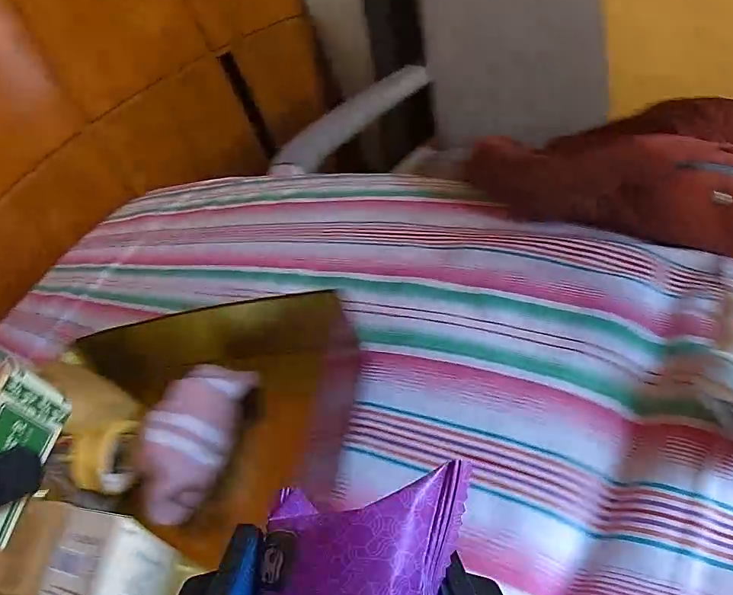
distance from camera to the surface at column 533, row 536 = 18.4 cm
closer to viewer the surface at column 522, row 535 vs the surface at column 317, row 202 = The surface at column 522, row 535
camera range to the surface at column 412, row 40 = 96.2 cm
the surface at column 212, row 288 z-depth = 43.1 cm
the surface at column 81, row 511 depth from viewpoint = 20.1 cm
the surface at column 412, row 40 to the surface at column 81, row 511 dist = 107.4 cm
